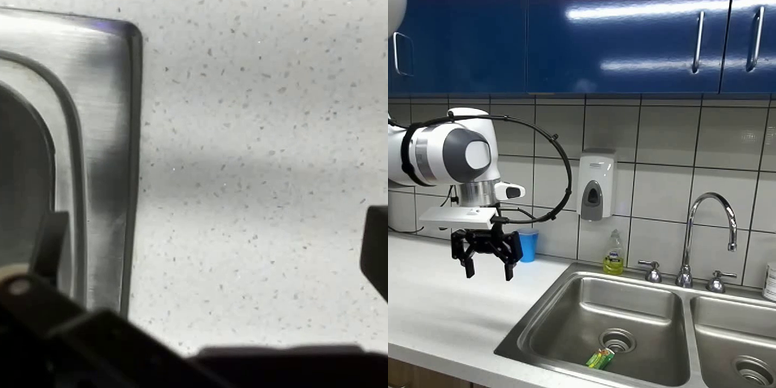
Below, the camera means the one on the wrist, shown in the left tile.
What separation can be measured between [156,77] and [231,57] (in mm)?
41

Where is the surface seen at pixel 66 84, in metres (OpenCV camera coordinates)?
(-0.069, -0.059, 0.286)

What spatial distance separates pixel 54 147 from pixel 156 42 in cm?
8.4

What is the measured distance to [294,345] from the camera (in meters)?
0.382

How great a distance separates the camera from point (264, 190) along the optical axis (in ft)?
1.075

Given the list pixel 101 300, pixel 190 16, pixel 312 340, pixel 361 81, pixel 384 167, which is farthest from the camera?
pixel 312 340

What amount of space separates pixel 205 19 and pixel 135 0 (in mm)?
37

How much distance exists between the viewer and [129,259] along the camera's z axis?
343 mm

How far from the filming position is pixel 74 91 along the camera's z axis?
0.288 meters

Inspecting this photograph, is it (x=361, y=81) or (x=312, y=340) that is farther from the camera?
(x=312, y=340)

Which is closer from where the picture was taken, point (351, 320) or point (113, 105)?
point (113, 105)

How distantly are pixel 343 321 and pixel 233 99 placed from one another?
171mm

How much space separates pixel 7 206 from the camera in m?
0.463

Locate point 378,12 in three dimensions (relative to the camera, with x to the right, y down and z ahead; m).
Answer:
(0.091, -0.091, 0.285)

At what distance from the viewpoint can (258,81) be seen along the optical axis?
0.974 feet

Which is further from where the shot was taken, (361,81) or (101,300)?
(101,300)

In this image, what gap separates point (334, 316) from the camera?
373mm

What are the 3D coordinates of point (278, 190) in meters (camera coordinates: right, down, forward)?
(0.048, -0.002, 0.328)

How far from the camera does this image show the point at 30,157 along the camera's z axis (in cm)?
44.3

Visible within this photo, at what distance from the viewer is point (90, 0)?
0.887 feet

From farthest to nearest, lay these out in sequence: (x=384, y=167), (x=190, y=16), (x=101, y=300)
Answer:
(x=101, y=300) → (x=384, y=167) → (x=190, y=16)

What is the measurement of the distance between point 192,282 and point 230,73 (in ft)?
0.452

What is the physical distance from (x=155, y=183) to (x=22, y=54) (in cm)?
10.6
